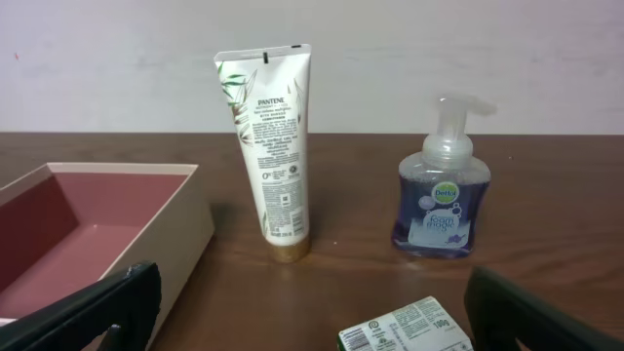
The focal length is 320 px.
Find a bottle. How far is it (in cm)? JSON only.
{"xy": [443, 175], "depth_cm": 27.8}
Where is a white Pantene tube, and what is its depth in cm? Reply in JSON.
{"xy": [263, 73], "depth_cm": 25.0}
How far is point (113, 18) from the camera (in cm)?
56.2
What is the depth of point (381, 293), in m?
0.29
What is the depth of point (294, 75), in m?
0.26
